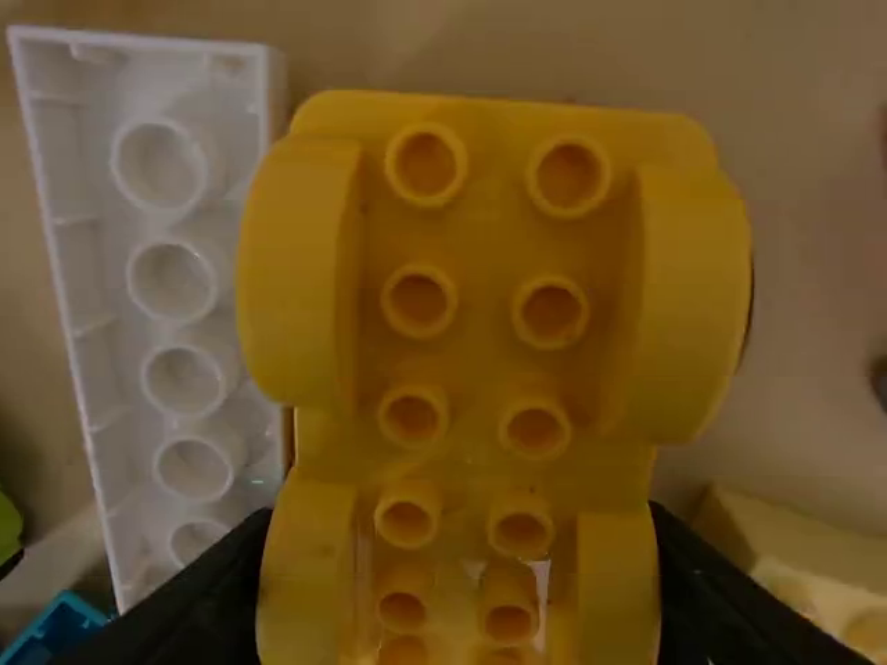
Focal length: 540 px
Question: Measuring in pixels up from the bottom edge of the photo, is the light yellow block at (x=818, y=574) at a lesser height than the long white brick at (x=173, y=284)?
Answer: yes

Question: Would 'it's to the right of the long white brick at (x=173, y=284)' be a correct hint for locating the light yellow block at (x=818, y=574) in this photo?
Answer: yes

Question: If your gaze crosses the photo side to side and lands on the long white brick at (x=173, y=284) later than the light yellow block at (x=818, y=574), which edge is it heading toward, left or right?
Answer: left

